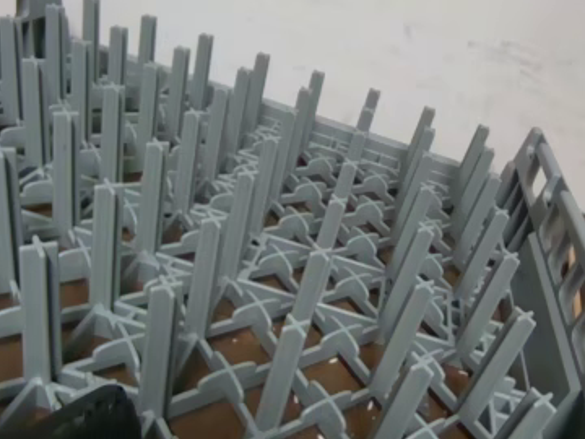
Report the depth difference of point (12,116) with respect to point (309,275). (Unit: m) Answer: Roughly 0.188 m.
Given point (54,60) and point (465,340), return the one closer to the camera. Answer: Going with point (465,340).
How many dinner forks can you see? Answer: None
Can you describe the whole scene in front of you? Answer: Grey plastic latticework with rows of long pegs fills most of the view, and a brown surface shows through its gaps. Beyond its far edge is a pale, whitish surface, and there are dark shapes at the bottom edge of the picture.
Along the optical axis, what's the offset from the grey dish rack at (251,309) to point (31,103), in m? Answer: 0.060 m, approximately.
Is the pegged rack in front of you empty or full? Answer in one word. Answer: Empty
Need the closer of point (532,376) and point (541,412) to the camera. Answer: Point (541,412) is closest.
